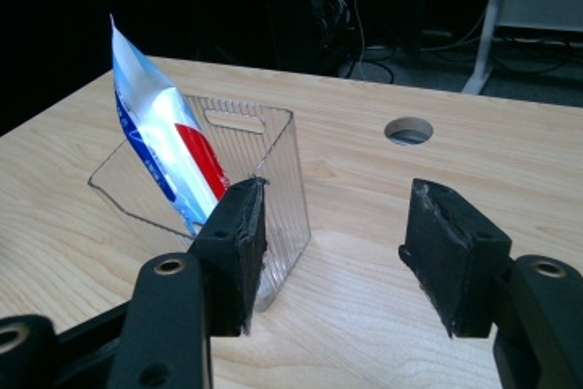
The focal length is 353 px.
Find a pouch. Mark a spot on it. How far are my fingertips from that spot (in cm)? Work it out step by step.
Where the fingertips would meet: pixel (336, 215), depth: about 11.2 cm
Pouch: pixel (166, 154), depth: about 22.4 cm
Forward = object depth - fingertip depth = 22.4 - 11.2 = 11.2 cm
Right of the fingertips: about -10.0 cm
Down from the fingertips: about -3.2 cm
Distance = sqrt(forward^2 + right^2 + down^2) = sqrt(11.2^2 + (-10.0)^2 + (-3.2)^2) = 15.4 cm
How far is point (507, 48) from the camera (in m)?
1.737
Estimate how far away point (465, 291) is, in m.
0.075
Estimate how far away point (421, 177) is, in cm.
32.0
